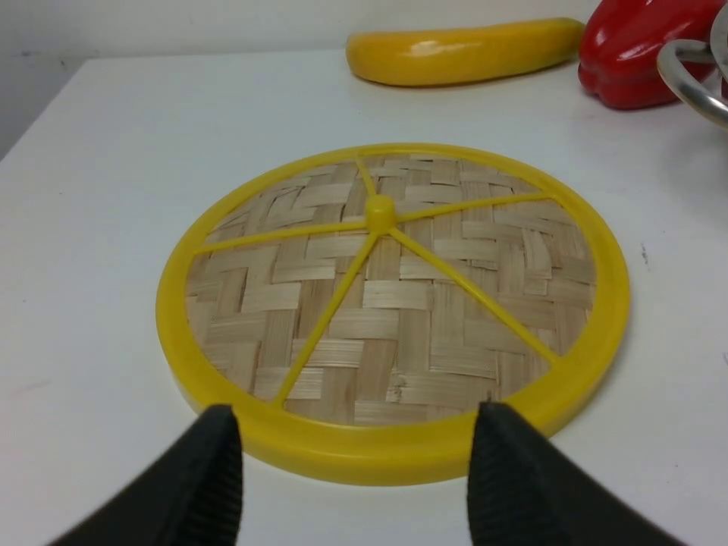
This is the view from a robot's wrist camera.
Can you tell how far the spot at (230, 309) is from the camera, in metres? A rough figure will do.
0.30m, roughly.

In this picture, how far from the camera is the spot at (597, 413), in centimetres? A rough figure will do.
27cm from the camera.

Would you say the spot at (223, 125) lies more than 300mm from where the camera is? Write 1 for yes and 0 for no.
1

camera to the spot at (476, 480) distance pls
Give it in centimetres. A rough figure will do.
I'd say 11cm.

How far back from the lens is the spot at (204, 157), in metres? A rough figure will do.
I'd estimate 0.43m.

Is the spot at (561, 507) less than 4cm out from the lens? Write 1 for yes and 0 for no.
0

